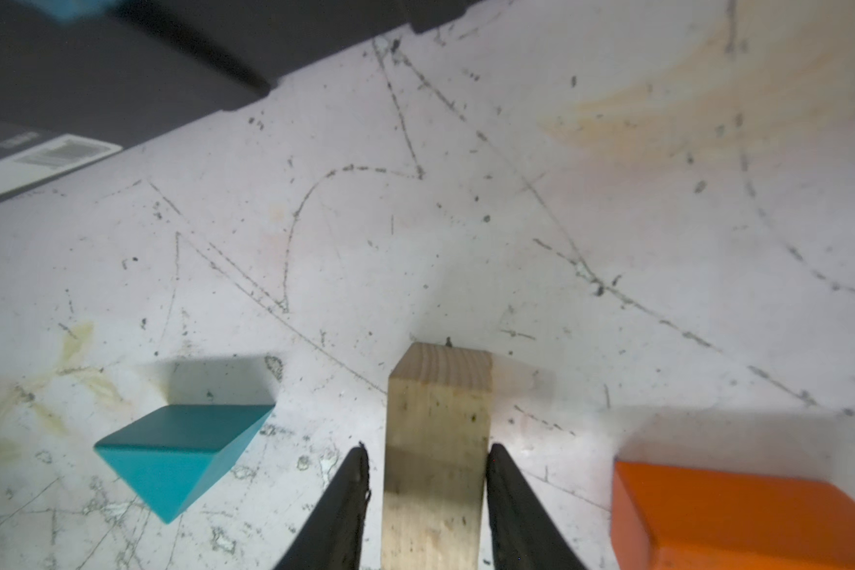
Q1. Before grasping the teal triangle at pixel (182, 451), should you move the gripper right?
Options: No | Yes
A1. No

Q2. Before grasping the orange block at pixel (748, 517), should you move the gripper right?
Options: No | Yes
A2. Yes

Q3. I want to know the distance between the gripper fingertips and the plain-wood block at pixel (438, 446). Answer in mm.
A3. 9 mm

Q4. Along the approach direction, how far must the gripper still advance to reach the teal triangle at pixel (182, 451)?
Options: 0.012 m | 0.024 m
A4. 0.012 m

